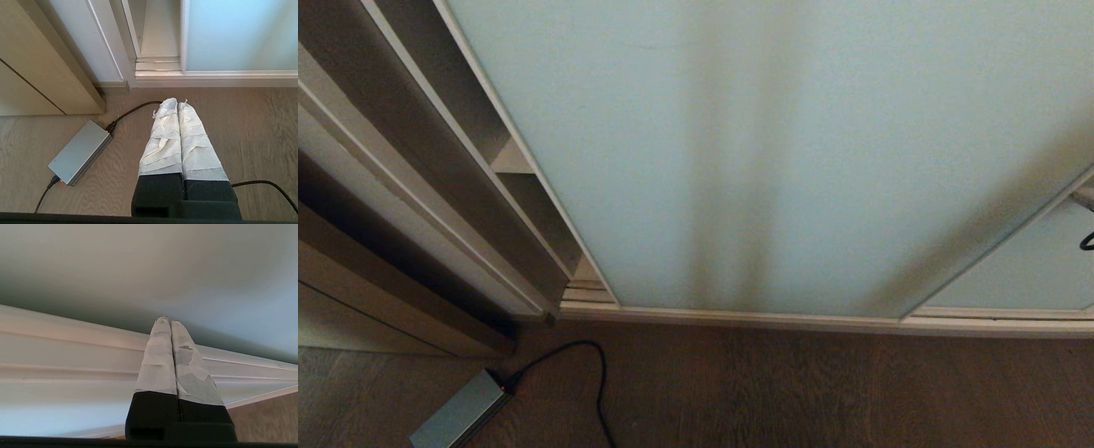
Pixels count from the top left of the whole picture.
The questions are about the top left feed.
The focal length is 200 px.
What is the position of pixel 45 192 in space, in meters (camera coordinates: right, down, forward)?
(-0.351, 0.273, 0.694)

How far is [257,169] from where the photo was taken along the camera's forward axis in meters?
0.652

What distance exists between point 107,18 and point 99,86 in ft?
1.045

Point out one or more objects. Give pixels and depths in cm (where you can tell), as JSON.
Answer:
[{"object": "wooden floor", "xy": [283, 140], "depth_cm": 68.3}, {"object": "beige wooden panel", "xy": [13, 62], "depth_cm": 50.6}, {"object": "black cable", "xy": [134, 110]}, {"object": "flat grey box", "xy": [79, 152], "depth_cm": 68.6}]

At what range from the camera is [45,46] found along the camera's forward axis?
45.2 centimetres

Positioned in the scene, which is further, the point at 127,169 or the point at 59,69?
the point at 127,169

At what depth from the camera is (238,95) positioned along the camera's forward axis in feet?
2.540

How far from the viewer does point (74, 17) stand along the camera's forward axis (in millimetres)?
516

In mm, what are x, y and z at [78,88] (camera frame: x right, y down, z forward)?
(-208, -69, 613)

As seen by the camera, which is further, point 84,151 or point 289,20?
point 84,151

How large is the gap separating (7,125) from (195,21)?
0.821m

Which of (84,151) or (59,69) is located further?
(84,151)

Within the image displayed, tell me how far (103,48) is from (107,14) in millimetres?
115

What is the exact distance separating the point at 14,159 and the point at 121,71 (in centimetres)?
52.1

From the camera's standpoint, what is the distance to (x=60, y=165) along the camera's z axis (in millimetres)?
669

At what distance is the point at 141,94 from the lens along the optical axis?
0.821m

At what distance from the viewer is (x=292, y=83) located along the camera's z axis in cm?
74.7

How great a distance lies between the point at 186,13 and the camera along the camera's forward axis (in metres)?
0.528
